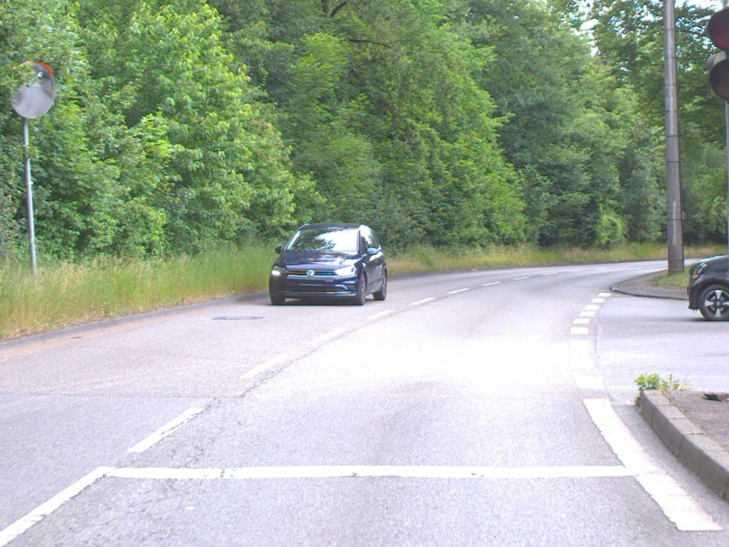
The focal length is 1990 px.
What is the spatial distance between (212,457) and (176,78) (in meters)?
24.1

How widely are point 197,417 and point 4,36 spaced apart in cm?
1295

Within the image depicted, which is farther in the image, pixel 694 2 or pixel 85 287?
pixel 694 2

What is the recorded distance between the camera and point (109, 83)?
3482cm

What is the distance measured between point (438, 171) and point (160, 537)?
57.1m

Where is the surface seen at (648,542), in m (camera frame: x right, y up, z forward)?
(1.42, -1.33, 9.92)

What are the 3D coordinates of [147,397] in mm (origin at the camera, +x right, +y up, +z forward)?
(-1992, -1131, 18326)

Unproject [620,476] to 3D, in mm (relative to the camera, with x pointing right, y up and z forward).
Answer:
(1619, -1275, 12601)

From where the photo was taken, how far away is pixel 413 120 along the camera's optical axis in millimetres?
68277

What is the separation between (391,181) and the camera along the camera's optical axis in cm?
6353

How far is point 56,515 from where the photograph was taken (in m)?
11.0

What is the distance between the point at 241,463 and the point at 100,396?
4.80 metres

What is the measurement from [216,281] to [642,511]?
2536 centimetres

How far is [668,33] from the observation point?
52.7 metres

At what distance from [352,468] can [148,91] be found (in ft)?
83.0

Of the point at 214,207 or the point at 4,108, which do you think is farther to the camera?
the point at 214,207

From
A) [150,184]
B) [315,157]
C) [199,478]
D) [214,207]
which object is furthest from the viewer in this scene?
[315,157]

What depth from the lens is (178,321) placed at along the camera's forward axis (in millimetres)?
31635

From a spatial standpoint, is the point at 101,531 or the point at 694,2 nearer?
the point at 101,531

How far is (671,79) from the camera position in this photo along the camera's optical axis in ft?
176

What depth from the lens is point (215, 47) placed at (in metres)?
38.8

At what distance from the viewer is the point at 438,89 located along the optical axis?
67442 mm

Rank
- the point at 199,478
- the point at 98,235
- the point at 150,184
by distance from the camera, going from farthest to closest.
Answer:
the point at 150,184, the point at 98,235, the point at 199,478
